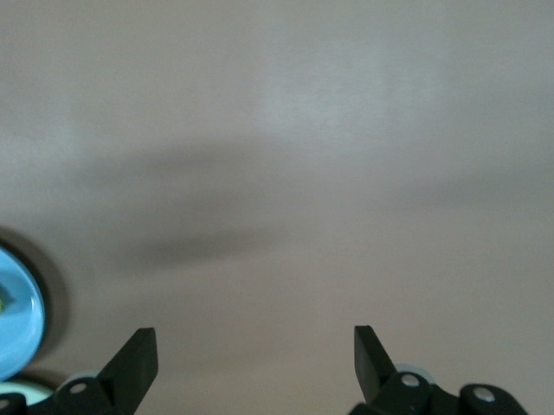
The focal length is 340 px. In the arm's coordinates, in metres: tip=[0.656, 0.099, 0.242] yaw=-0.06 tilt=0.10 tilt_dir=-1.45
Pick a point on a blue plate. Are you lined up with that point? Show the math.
Blue plate: pixel (22, 307)
Going straight down, the gripper lands at: (264, 215)
Offset right in the image: about -0.298 m
Offset up in the image: about -0.107 m
Image right, in the arm's axes = (cos(yaw), sin(yaw)) = (cos(-0.06), sin(-0.06)) = (0.998, -0.060)
Image up, in the arm's axes = (-sin(yaw), cos(yaw)) = (0.060, 0.998)
Move = offset right * image right + offset up * image up = -0.298 * (0.998, -0.060) + (-0.107) * (0.060, 0.998) = (-0.304, -0.089) m
Goal = tip + move = (0.656, 0.099) + (-0.304, -0.089) = (0.352, 0.010) m
Length of the move = sqrt((-0.304)^2 + (-0.089)^2) = 0.317 m
Lined up (within 0.02 m)? 0.317 >= 0.02, so no
